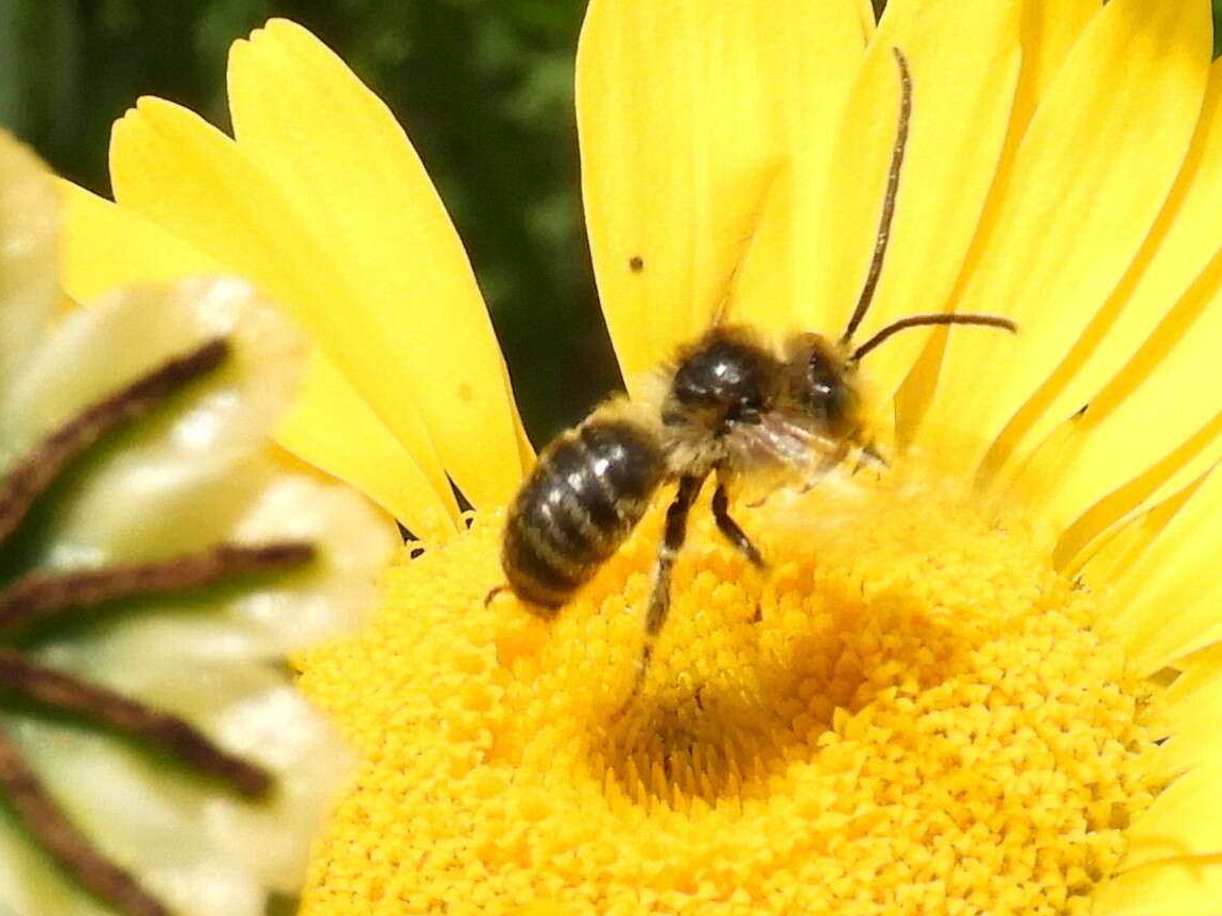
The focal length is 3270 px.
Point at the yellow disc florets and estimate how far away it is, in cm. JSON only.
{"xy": [733, 774], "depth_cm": 6.6}
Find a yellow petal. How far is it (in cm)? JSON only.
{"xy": [381, 245], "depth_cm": 7.3}
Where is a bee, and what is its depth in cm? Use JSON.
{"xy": [704, 439], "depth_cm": 6.9}
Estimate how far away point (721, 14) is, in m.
0.072
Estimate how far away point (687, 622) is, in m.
0.069
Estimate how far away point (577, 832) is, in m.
0.064
